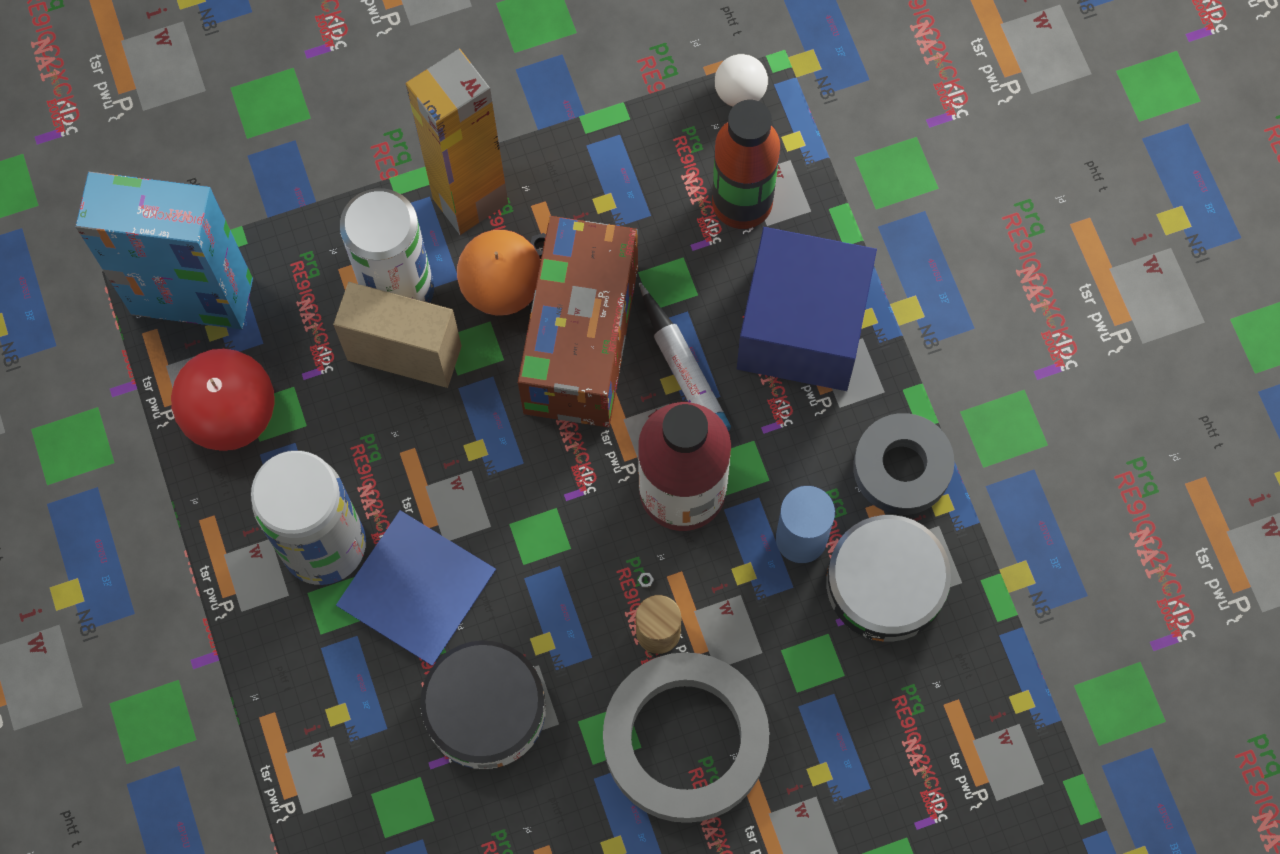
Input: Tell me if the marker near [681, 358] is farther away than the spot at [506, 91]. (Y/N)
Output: N
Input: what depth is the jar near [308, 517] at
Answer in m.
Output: 1.48 m
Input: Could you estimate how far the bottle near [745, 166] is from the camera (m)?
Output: 1.59 m
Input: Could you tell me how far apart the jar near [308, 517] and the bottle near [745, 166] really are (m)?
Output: 0.39 m
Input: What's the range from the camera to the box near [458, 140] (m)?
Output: 1.55 m
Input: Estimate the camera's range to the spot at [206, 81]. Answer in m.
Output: 2.63 m
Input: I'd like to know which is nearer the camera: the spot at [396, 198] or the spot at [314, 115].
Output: The spot at [396, 198]
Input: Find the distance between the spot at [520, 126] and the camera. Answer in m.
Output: 2.61 m
